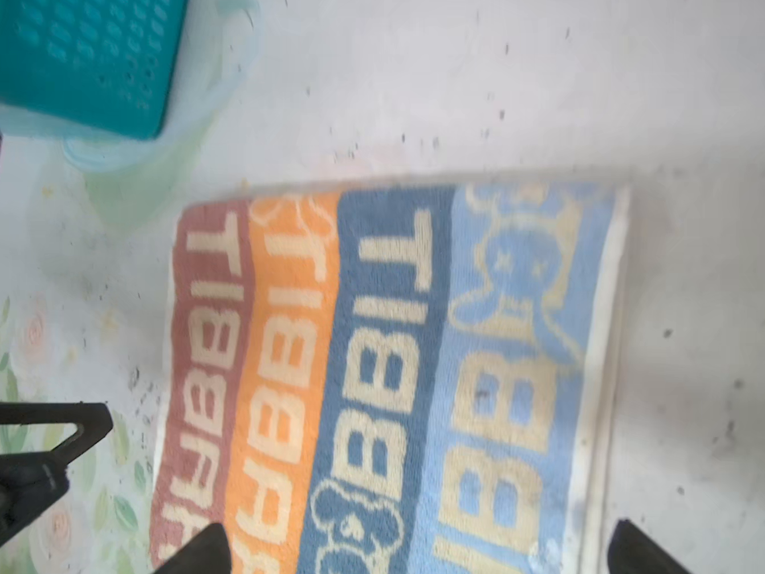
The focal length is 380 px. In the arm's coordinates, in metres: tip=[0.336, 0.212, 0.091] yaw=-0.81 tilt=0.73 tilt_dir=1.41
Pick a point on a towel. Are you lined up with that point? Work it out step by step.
Towel: pixel (385, 429)
Spot straight below the gripper: (503, 464)
Error right in the image ≈ -0.060 m
Error up in the image ≈ 0.009 m
Image right, in the arm's axes = (cos(yaw), sin(yaw)) = (cos(-0.81), sin(-0.81)) = (0.689, -0.724)
Image up, in the arm's axes = (-sin(yaw), cos(yaw)) = (0.724, 0.689)
Move = error right × image right + error up × image up = -0.060 × (0.689, -0.724) + 0.009 × (0.724, 0.689) = (-0.035, 0.050) m
New position = tip + move = (0.336, 0.212) + (-0.035, 0.050) = (0.301, 0.262) m
Length of the move = √((-0.035)² + 0.050²) = 0.061 m
Lined up (within 0.02 m)? 0.061 ≥ 0.02, so no
